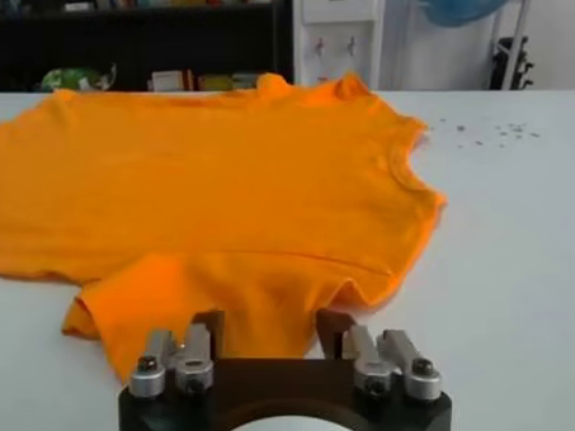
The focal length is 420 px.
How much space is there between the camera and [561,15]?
1660 millimetres

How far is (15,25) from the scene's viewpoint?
189.5cm

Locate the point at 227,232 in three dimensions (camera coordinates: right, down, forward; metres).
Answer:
(-0.045, 0.013, 0.305)

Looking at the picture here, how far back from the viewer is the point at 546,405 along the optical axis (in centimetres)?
18.8

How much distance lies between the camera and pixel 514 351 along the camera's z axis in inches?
8.38

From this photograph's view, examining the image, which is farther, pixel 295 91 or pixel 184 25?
pixel 184 25

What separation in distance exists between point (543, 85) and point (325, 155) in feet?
5.797

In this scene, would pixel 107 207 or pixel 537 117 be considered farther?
pixel 537 117

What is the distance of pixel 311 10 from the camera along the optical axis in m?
1.388

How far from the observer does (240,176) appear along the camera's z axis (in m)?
0.387

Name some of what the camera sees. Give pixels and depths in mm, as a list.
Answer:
- sleeve (221, 289): 257 mm

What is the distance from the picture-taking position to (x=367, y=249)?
283 mm

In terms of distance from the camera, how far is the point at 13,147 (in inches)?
18.48

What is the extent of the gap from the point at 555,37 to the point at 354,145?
170.7 cm

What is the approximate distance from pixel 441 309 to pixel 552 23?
6.160 ft

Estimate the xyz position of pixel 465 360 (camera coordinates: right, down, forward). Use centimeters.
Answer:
(8.6, 7.1, 20.8)

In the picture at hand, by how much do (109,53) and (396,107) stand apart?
1.787 meters

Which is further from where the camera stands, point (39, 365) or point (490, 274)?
point (490, 274)
